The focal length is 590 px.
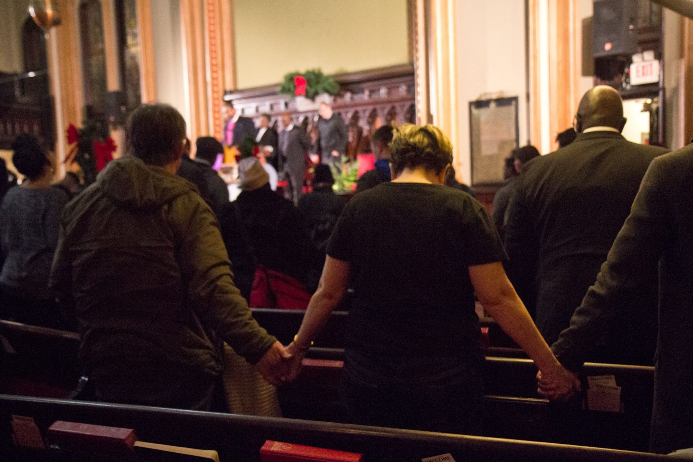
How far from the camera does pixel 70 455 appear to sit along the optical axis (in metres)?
1.60

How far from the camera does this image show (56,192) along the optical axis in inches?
121

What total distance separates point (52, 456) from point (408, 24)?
9630 mm

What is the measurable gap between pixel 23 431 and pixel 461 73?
712 cm

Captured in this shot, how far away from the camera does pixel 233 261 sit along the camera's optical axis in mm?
2853

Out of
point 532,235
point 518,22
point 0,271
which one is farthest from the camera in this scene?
point 518,22

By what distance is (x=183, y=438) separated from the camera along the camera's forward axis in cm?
165

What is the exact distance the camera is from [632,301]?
1.54 metres

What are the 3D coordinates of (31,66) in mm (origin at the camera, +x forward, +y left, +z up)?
(13667, 7355, 3835)

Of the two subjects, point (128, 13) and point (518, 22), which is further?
point (128, 13)

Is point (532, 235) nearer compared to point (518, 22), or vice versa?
point (532, 235)

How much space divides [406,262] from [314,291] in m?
1.94

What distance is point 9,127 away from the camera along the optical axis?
12.4 meters

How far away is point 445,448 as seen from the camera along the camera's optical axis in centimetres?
126

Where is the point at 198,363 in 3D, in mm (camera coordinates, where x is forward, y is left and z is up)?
(1685, 426, -382)

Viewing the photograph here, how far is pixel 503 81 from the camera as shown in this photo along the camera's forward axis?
299 inches

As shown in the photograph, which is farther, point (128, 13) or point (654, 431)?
point (128, 13)

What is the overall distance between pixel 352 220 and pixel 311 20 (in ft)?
34.7

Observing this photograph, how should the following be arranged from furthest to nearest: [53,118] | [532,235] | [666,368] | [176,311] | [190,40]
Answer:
[53,118], [190,40], [532,235], [176,311], [666,368]

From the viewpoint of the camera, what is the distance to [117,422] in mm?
1586

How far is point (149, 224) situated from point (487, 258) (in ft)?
3.03

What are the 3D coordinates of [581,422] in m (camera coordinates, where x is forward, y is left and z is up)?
(1.76, -0.71, -0.58)

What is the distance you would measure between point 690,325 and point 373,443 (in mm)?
743
